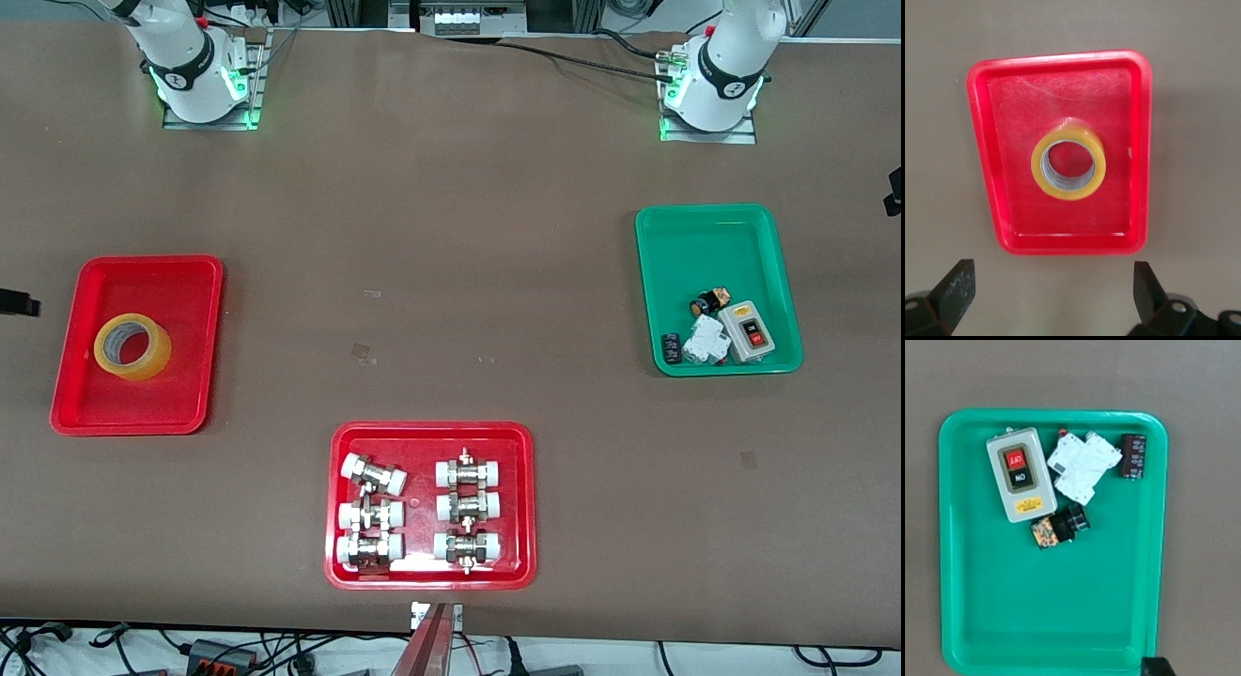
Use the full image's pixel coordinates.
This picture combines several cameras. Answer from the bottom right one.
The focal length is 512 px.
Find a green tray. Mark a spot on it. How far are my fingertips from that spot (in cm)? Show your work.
Where the fingertips would meet: pixel (993, 669), depth: about 16.4 cm
Green tray: pixel (963, 609), depth: about 64.7 cm
Forward = object depth - fingertip depth = 64.7 - 16.4 = 48.3 cm
Right of the fingertips: about -6.8 cm
Down from the fingertips: about 10.7 cm
Total distance = sqrt(forward^2 + right^2 + down^2) = sqrt(48.3^2 + (-6.8)^2 + 10.7^2) = 49.9 cm
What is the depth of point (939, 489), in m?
0.60
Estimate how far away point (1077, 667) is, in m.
0.64
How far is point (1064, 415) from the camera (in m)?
0.59
